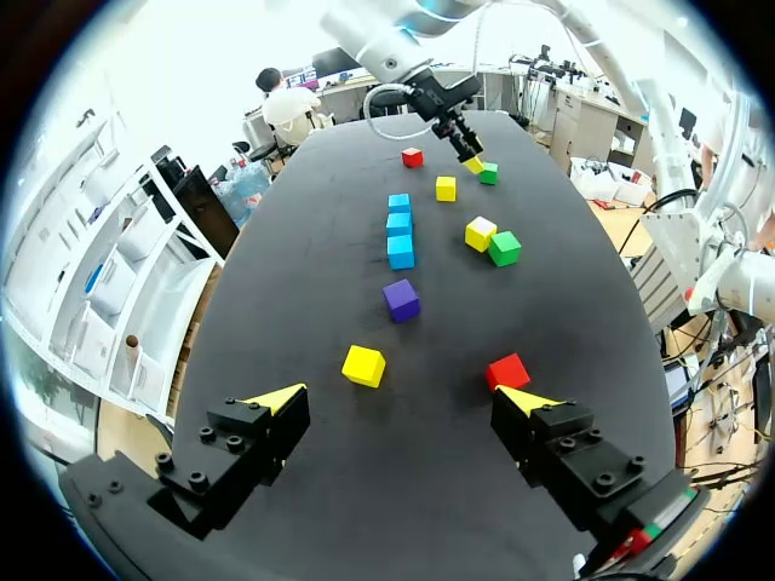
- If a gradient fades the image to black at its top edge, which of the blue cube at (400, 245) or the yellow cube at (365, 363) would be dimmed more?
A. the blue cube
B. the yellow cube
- A
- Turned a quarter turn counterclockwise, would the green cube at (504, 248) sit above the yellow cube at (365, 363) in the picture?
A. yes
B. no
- A
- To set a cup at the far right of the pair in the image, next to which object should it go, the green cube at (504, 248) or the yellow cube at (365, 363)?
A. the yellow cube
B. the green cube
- B
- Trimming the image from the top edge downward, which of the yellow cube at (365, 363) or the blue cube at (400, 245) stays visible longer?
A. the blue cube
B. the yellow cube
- B
